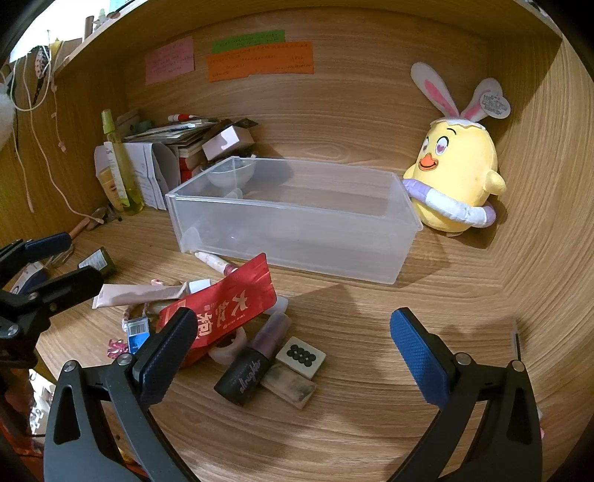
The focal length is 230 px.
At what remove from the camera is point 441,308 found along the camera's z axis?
0.680 feet

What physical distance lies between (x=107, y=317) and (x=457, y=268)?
452 millimetres

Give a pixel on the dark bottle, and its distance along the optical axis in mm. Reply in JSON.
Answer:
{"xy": [254, 371], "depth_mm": 152}

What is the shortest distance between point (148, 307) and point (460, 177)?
0.394 meters

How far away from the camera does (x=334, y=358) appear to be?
17.9cm

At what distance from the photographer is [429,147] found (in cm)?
26.6

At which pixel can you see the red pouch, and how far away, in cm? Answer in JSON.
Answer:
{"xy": [227, 308], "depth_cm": 15.9}

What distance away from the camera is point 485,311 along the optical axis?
19.3 centimetres

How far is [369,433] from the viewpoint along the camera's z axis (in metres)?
0.124

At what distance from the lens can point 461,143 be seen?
0.707ft

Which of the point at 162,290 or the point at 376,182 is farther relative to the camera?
the point at 376,182

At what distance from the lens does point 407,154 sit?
14.25 inches

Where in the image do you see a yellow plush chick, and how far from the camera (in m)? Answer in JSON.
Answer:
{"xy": [457, 178], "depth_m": 0.227}

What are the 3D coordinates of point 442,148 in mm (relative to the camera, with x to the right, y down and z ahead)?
(201, -131, 239)

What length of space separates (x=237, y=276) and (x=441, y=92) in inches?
15.32

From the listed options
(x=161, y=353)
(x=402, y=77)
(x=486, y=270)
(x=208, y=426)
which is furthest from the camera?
(x=402, y=77)

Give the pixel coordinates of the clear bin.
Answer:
(297, 223)

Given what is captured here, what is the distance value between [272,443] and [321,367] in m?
0.078

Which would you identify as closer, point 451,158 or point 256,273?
point 256,273

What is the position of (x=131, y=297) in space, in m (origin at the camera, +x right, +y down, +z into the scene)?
(-0.167, 0.053, 0.191)

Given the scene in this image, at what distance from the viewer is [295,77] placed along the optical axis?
1.060 ft

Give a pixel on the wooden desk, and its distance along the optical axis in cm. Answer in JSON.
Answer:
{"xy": [353, 426], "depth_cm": 13.1}
